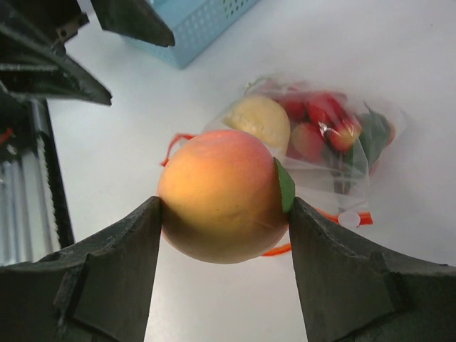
Width across the peach at <224, 216>, please.

5.8cm.

I want the one farther from the camera, the peach at <224, 216> or the blue basket.

The blue basket.

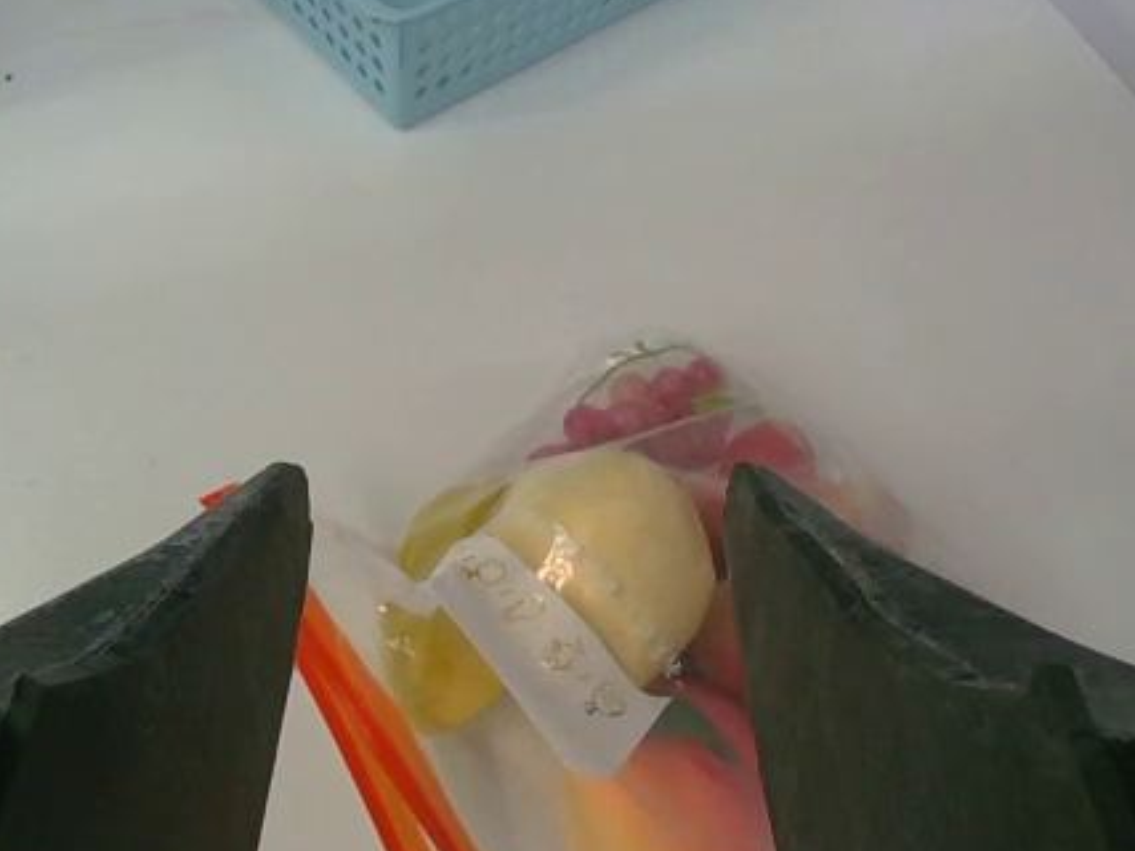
Width across the pale yellow fruit at <607, 527>, please.

7.2cm.

